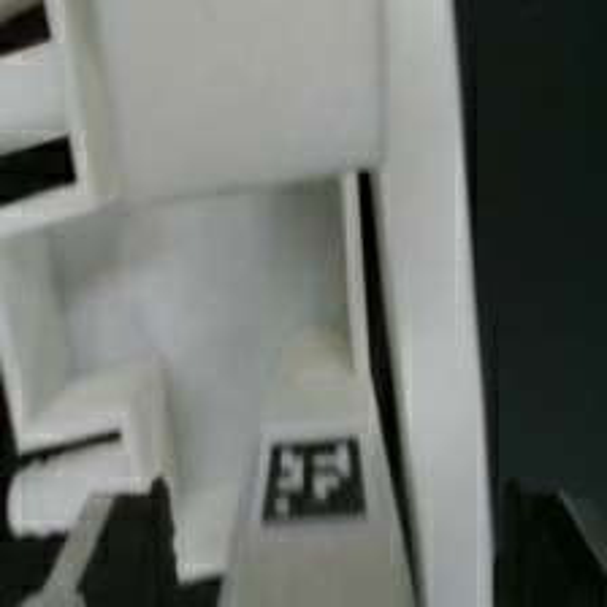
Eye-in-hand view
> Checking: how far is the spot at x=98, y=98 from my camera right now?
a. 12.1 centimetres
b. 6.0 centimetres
a
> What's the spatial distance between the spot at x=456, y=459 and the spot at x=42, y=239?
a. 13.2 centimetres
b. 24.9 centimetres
a
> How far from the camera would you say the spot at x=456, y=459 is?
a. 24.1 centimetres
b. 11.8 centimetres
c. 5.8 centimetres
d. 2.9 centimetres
b
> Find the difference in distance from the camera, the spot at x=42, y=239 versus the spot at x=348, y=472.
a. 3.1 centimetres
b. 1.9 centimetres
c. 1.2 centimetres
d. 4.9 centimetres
d
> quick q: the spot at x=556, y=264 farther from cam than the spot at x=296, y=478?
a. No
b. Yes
b
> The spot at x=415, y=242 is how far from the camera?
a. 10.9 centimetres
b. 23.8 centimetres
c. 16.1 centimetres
a
